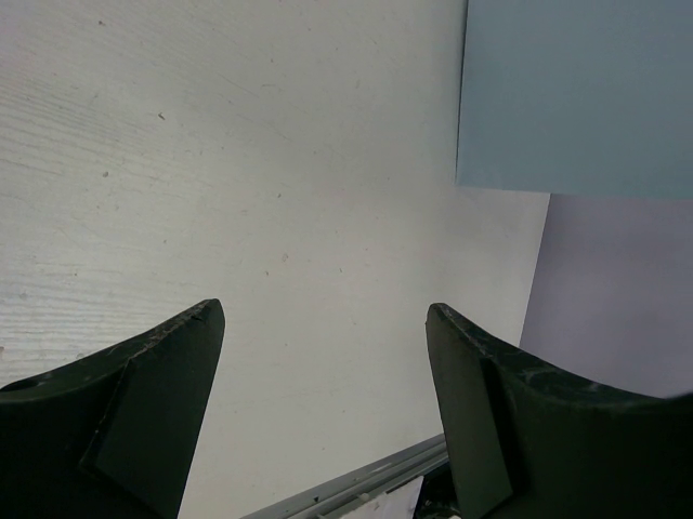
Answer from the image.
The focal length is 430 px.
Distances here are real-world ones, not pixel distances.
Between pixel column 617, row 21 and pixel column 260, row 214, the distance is 33.4 centimetres.
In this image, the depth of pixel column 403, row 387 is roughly 48.4 centimetres.
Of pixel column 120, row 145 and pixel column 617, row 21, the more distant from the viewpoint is pixel column 617, row 21.
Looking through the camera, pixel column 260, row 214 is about 28.8 centimetres away.
